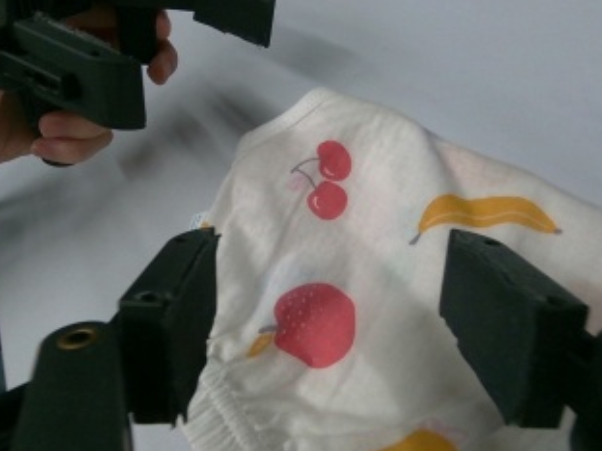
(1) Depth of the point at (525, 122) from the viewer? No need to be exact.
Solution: 7 inches
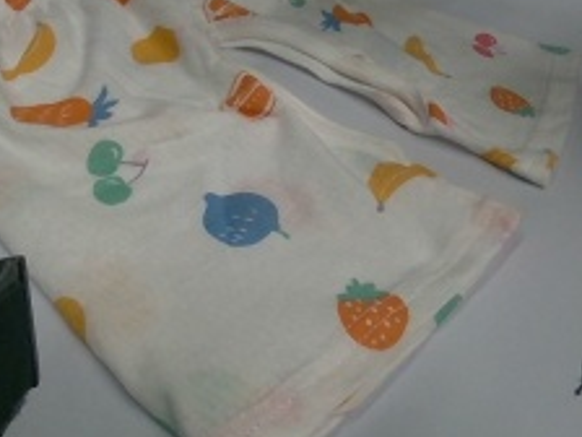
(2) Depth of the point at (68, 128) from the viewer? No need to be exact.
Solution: 9 inches
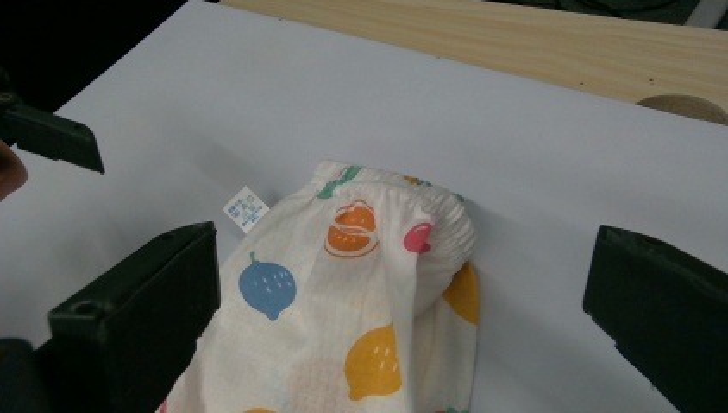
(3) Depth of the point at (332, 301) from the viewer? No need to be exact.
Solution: 7 inches
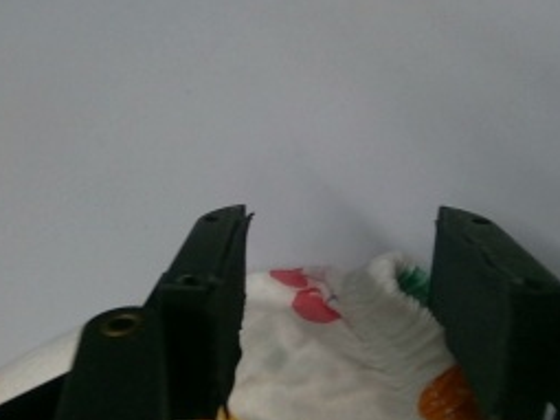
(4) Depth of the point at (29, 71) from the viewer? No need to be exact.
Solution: 9 inches
